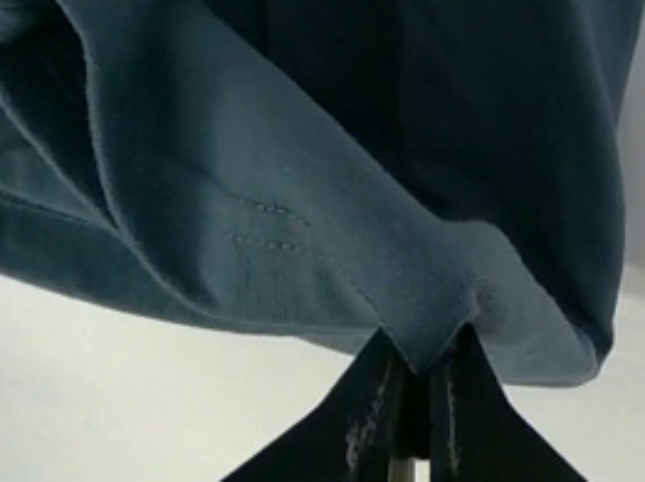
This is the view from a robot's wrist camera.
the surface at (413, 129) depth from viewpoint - 242mm
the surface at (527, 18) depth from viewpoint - 218mm
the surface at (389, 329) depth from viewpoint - 135mm
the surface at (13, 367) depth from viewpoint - 467mm
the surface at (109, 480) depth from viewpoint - 493mm
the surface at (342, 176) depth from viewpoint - 149mm
